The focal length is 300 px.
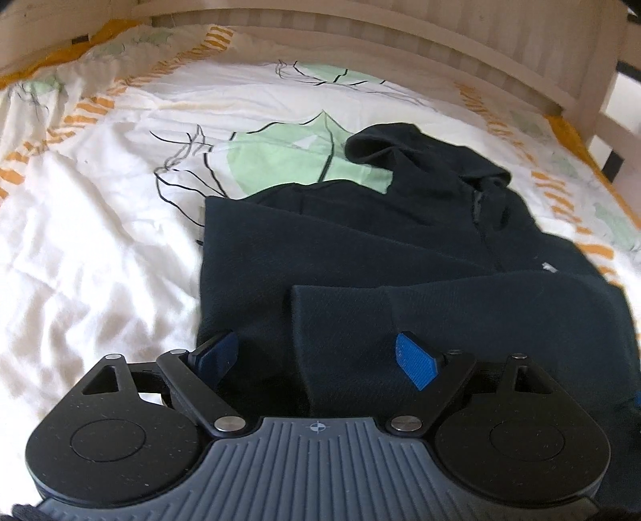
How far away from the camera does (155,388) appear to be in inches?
3.32

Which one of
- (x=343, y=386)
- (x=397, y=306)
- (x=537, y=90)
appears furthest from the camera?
(x=537, y=90)

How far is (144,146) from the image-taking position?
28.2cm

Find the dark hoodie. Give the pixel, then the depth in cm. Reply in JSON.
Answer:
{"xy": [360, 240], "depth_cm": 19.4}

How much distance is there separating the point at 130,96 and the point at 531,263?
0.624 metres

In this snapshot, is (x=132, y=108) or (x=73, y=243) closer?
(x=73, y=243)

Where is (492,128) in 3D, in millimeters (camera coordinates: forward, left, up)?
(584, -431, 347)

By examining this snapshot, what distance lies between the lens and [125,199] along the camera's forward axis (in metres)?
0.208

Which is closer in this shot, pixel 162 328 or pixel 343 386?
pixel 343 386

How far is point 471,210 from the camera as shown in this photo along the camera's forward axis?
0.870 feet

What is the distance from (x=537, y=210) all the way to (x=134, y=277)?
47.2 cm

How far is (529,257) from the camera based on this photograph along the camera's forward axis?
0.786 feet

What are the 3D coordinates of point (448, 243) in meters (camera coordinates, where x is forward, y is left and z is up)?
(0.237, -0.111, 0.021)

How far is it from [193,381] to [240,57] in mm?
884

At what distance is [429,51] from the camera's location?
775 millimetres

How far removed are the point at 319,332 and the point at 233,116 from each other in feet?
1.144

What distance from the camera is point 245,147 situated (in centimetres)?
29.1

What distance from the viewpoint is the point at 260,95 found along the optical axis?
39.6 centimetres
